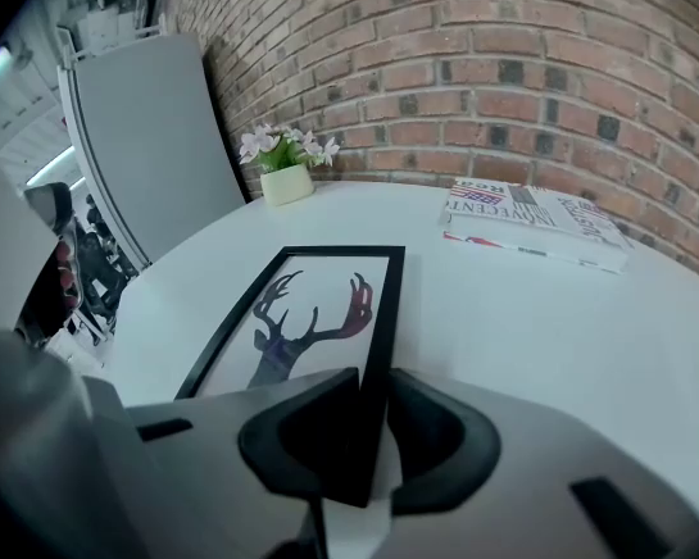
Which object, the printed magazine at column 535, row 222 or the spot at column 405, row 101, has more distance to the camera?
[A] the printed magazine at column 535, row 222
[B] the spot at column 405, row 101
=> [B] the spot at column 405, row 101
How far away from the viewer does the spot at column 340, row 107 sit?
[A] 157.3 cm
[B] 37.7 cm
[C] 97.7 cm
[D] 60.6 cm
=> [B] 37.7 cm
How far do you reckon the printed magazine at column 535, row 222 is from the spot at column 309, row 340?
[A] 26.5 cm
[B] 42.6 cm
[C] 16.5 cm
=> [A] 26.5 cm
distance from the spot at column 340, row 107 to the spot at column 405, row 101?
[A] 17.3 cm
[B] 9.0 cm
[C] 4.6 cm
[D] 33.4 cm
=> [A] 17.3 cm
How far is the spot at column 244, row 232 from me, looking through this camera?
[A] 8.5 cm
[B] 17.5 cm
[C] 36.1 cm
[D] 4.1 cm
=> [C] 36.1 cm
